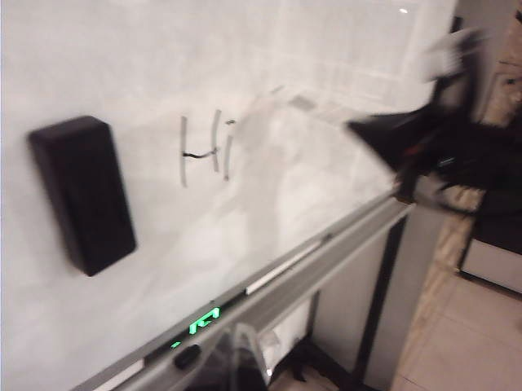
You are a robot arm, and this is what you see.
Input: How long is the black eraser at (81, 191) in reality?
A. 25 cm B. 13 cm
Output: B.
